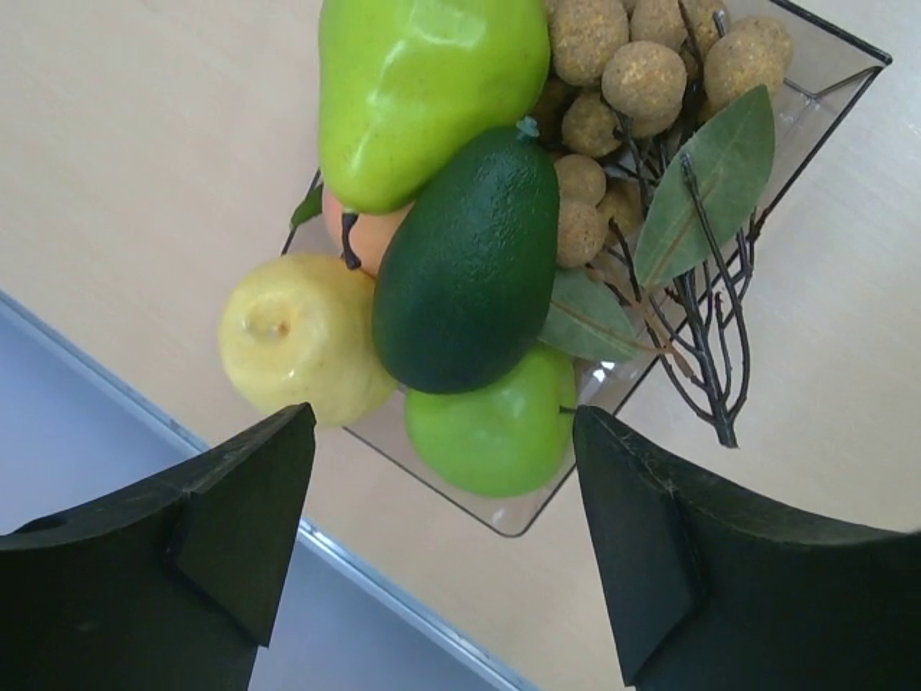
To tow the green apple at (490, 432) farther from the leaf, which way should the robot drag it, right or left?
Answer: left
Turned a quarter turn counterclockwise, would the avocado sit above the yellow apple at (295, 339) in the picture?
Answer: yes
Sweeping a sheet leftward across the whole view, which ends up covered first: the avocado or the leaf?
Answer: the leaf
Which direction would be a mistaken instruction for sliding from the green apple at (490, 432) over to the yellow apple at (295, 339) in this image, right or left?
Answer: right
